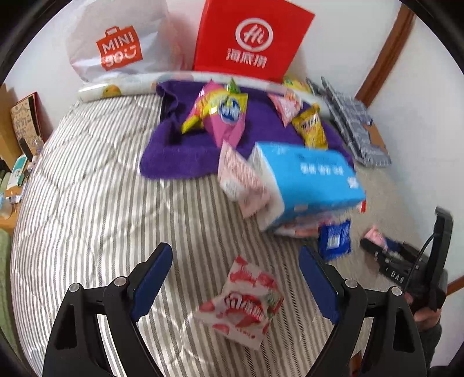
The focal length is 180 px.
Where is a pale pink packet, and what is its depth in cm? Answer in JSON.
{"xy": [240, 180], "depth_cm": 17.7}
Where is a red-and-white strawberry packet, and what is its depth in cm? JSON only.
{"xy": [242, 302], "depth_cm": 13.3}
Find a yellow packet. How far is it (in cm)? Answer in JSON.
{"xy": [310, 127], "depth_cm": 28.4}
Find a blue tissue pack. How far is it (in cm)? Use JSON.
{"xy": [310, 180], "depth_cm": 17.7}
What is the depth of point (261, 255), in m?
0.18
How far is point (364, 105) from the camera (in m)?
0.55
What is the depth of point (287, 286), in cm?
16.7
